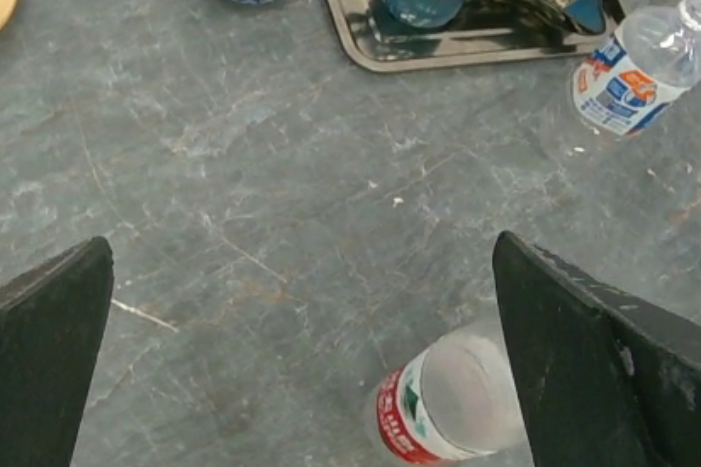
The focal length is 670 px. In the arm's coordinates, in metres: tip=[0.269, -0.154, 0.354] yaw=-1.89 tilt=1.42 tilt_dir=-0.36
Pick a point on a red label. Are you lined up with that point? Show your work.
Red label: pixel (389, 415)
Where the gripper would land if lowered vertically: (195, 457)
Gap right in the image ≈ 0.112 m
Gap up in the image ≈ 0.018 m
Image right, in the arm's axes = (cos(yaw), sin(yaw)) = (cos(-1.89), sin(-1.89)) = (-0.314, -0.949)
Image up, in the arm's axes = (-sin(yaw), cos(yaw)) = (0.949, -0.314)
Move = gap right · image right + gap up · image up = 0.112 · (-0.314, -0.949) + 0.018 · (0.949, -0.314) = (-0.018, -0.112) m
New position = tip + move = (0.269, -0.154) + (-0.018, -0.112) = (0.251, -0.266) m
Length of the move = √((-0.018)² + (-0.112)²) = 0.113 m
Lined up (within 0.02 m)? 0.113 ≥ 0.02, so no
